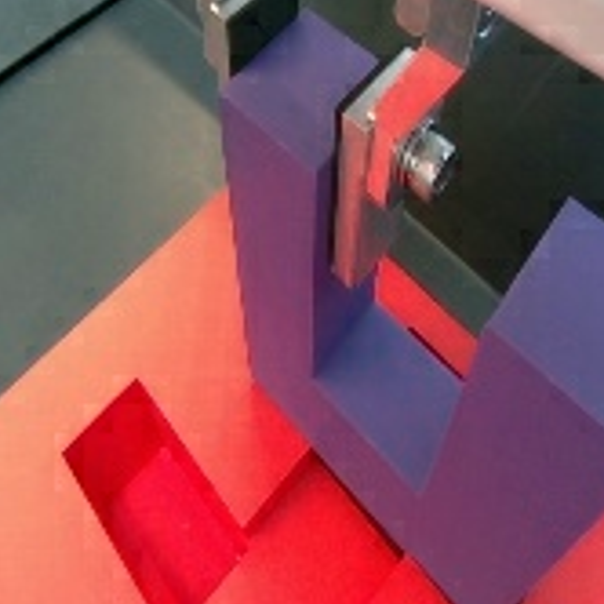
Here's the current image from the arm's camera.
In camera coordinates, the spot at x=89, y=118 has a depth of 358 millimeters.
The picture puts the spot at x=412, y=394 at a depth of 172 millimeters.
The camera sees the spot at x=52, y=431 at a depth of 203 millimeters.
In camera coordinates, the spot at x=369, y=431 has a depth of 165 millimeters.
